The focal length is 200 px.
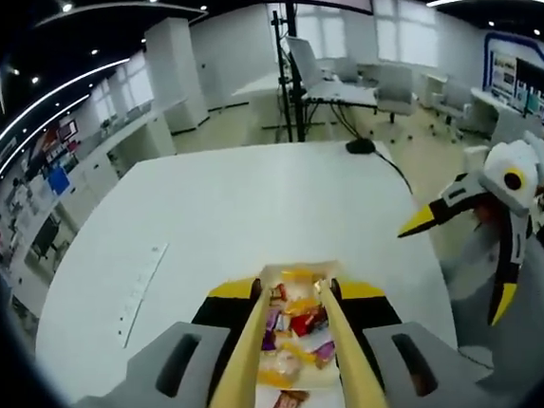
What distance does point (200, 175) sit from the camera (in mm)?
647

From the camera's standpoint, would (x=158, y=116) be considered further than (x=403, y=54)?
No

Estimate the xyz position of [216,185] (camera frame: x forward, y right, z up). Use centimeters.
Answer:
(57.9, -16.4, 5.3)

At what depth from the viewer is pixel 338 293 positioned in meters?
0.087

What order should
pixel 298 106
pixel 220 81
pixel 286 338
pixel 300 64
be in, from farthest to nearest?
1. pixel 220 81
2. pixel 298 106
3. pixel 300 64
4. pixel 286 338

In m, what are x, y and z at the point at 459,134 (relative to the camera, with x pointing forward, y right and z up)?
(1.811, 2.681, 0.987)

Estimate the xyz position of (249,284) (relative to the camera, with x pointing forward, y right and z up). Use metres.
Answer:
(0.099, -0.013, -0.042)

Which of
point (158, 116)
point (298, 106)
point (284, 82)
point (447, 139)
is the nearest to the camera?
point (298, 106)

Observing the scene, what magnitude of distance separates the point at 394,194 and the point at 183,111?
4201 mm

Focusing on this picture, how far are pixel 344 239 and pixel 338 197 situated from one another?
12.1cm

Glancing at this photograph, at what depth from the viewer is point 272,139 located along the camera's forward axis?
98.15 inches

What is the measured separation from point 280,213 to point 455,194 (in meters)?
0.343

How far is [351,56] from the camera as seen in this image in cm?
301.3

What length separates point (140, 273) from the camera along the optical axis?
0.375m

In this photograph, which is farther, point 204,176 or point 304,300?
point 204,176

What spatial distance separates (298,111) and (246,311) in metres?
0.877

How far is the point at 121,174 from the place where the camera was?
266.5cm

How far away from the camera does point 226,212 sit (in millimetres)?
481

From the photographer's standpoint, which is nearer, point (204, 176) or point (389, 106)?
point (204, 176)

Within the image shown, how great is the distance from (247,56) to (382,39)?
289.0cm

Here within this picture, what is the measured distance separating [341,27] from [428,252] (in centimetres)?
443.4

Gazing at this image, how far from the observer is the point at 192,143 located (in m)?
3.107

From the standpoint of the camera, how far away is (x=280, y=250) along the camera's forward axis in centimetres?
37.1
